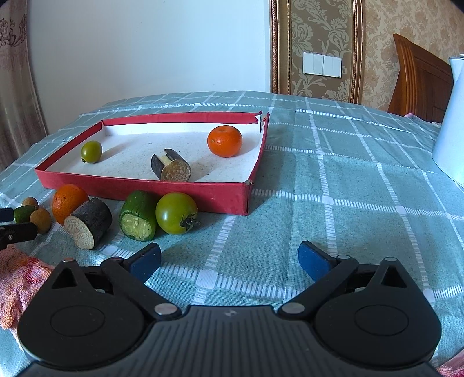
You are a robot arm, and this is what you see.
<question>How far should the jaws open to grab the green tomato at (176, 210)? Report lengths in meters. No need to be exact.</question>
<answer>0.03 m</answer>
